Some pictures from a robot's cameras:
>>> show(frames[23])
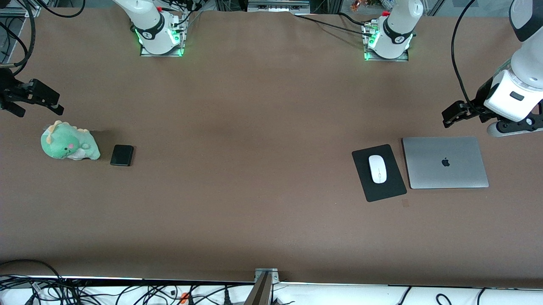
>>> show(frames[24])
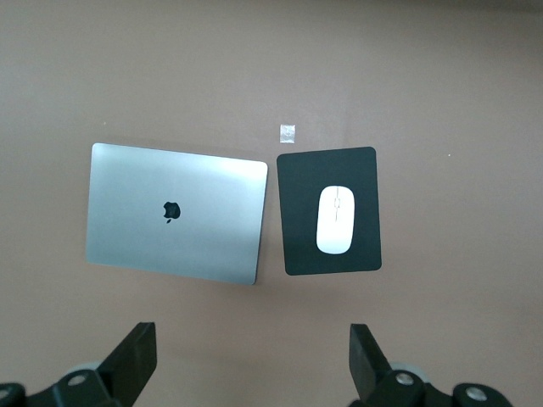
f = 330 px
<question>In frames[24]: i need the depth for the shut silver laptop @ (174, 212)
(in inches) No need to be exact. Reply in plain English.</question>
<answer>Its depth is about 22 inches.</answer>
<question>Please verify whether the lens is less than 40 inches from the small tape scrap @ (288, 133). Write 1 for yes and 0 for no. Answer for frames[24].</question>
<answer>1</answer>
